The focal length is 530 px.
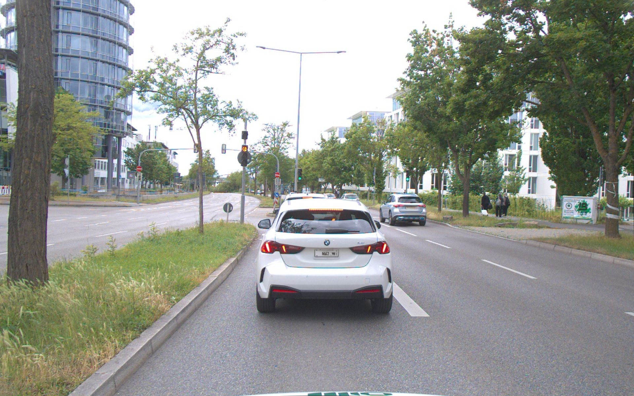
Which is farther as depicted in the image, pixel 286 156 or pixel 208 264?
pixel 286 156

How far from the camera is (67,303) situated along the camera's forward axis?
17.2ft

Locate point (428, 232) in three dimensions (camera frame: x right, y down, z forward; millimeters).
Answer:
(4640, 1556, 23300)

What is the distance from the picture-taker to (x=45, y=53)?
6.24 meters

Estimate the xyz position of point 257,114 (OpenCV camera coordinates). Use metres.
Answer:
(-1.98, -2.34, 16.30)

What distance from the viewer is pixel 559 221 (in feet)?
101

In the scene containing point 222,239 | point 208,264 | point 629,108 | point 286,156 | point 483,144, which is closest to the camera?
point 208,264

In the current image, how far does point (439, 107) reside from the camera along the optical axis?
107ft

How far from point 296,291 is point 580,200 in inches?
1099

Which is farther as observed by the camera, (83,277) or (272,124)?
(272,124)

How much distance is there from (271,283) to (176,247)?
277 inches

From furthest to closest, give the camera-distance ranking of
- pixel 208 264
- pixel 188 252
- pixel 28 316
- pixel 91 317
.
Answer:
pixel 188 252 > pixel 208 264 > pixel 91 317 > pixel 28 316

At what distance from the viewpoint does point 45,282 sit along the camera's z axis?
20.3 ft

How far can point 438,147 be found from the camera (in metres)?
34.2

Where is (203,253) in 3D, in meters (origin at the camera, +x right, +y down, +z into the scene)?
(-2.56, 1.21, 11.56)

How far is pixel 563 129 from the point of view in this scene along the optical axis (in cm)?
3185

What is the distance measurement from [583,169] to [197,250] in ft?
91.3

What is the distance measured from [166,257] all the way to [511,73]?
48.6 ft

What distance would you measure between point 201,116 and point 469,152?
22332mm

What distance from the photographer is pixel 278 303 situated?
6844 mm

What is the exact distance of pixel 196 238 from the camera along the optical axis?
1436cm

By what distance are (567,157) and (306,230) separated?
2934cm

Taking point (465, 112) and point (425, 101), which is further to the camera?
point (425, 101)
